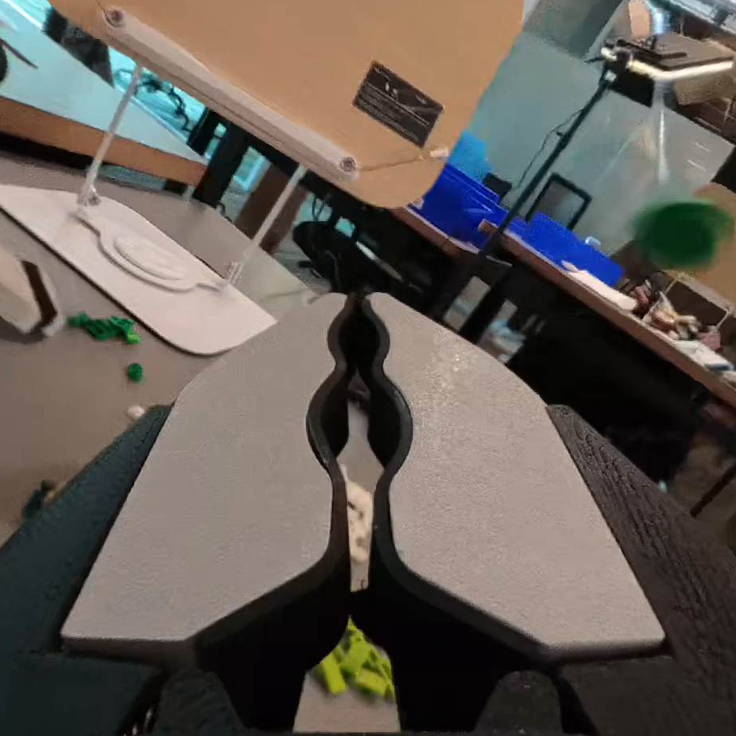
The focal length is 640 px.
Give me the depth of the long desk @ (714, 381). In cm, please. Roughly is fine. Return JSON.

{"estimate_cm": 154}

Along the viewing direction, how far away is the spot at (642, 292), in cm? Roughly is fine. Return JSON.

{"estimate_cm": 190}

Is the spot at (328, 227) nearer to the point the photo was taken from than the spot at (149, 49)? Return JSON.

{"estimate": false}

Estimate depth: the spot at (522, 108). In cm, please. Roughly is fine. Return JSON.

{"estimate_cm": 391}

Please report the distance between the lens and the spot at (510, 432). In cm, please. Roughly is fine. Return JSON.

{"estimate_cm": 9}

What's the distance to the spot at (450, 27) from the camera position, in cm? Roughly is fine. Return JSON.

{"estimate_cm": 51}

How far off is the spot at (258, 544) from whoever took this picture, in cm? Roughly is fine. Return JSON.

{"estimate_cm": 8}

